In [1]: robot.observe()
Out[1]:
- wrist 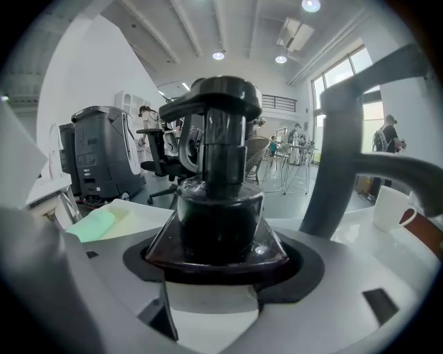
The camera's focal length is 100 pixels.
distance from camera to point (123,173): 86.8 cm.
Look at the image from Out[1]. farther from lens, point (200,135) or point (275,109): Point (275,109).
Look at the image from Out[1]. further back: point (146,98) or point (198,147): Point (146,98).
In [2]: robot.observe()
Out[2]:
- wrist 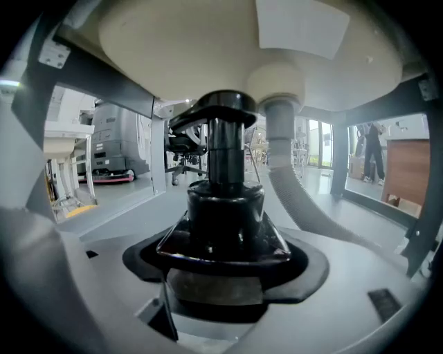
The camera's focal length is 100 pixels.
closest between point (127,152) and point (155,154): Point (155,154).
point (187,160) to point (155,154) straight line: 92.4 cm.
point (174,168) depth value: 111.1 cm.
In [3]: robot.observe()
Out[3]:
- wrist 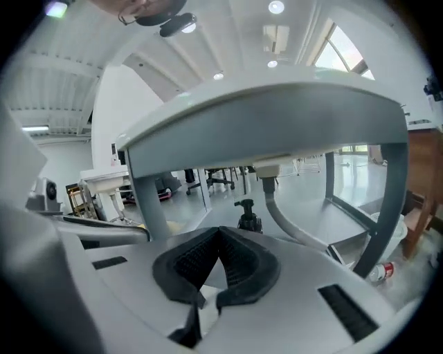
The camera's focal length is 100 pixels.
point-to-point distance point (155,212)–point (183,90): 810.7 cm.
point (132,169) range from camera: 19.9 cm.
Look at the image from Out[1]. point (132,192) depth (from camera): 97.1 cm.
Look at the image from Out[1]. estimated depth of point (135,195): 105.4 cm.
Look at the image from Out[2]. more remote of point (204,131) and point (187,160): Point (187,160).
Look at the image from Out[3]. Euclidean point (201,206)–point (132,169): 79.6 cm.
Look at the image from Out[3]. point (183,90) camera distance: 552.7 cm.
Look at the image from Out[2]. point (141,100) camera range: 20.9 cm.
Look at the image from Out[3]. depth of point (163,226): 27.0 cm.
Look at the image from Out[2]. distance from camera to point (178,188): 81.3 cm.
